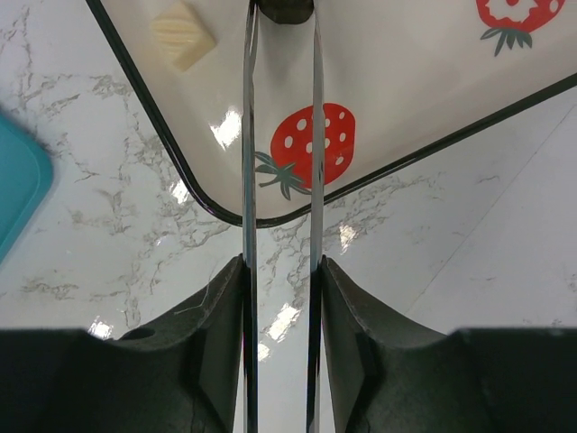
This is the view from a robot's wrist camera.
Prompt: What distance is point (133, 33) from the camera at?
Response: Estimated at 19.4 centimetres.

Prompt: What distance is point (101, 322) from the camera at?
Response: Estimated at 23.6 centimetres.

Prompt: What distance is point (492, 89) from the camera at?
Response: Estimated at 19.1 centimetres.

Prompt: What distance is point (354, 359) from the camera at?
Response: Estimated at 7.0 centimetres.

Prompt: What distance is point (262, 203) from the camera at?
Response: Estimated at 20.7 centimetres.

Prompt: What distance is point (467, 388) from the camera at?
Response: Estimated at 3.4 centimetres.

